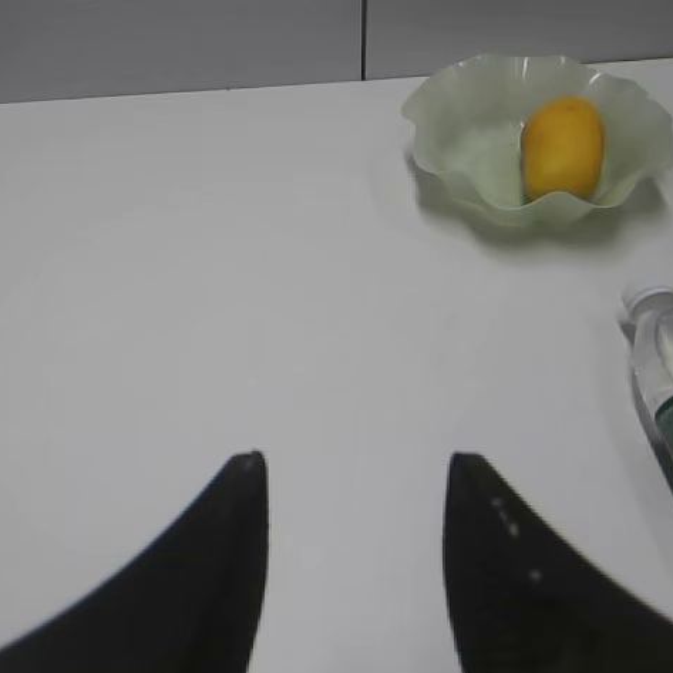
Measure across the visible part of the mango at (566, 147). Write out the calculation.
Physical span ≈ 6.1 cm
Edge pixels: (521, 149), (603, 147)
Apparent span = √((603 - 521)² + (149 - 147)²) = 82 px
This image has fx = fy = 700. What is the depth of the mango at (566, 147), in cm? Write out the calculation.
Depth = focal length × physical span / apparent span = 700 × 6.1 / 82 = 52.1 cm
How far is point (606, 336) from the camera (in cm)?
46.1
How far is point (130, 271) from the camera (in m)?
0.509
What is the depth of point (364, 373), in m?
0.441
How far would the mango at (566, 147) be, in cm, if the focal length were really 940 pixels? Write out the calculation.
Depth = focal length × physical span / apparent span = 940 × 6.1 / 82 = 69.9 cm
